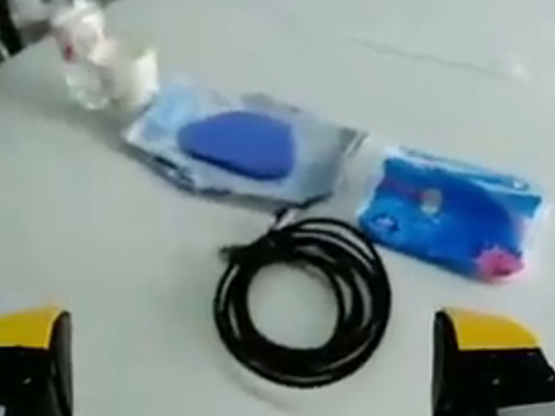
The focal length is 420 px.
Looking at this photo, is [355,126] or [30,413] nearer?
[30,413]

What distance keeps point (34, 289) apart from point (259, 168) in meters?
0.205

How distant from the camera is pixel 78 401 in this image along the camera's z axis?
0.220 m

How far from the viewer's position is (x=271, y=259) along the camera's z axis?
283mm

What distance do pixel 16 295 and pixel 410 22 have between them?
602mm

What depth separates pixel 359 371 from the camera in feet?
0.772

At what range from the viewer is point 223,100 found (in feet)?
1.367

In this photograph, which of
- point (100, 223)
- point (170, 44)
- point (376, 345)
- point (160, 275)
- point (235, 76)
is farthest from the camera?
point (170, 44)

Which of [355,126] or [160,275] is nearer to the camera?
[160,275]

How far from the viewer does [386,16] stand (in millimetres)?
585

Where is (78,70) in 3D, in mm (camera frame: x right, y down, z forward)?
(-219, -146, 409)

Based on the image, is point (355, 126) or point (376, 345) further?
point (355, 126)

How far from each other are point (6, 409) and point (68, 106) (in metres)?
0.464

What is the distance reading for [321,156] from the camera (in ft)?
1.168

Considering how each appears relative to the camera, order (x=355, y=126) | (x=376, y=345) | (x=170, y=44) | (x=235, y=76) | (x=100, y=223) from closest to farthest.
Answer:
(x=376, y=345) < (x=100, y=223) < (x=355, y=126) < (x=235, y=76) < (x=170, y=44)

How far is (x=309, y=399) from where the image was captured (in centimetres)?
22.5

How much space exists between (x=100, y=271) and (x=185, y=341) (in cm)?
8.8

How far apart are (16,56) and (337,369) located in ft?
2.218

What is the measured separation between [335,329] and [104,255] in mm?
175

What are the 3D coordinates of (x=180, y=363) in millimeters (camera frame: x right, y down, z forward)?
(-57, 97, 243)

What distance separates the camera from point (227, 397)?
228mm

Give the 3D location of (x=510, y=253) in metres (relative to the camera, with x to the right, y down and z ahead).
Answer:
(0.164, 0.039, 0.267)

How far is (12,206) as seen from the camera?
0.336m
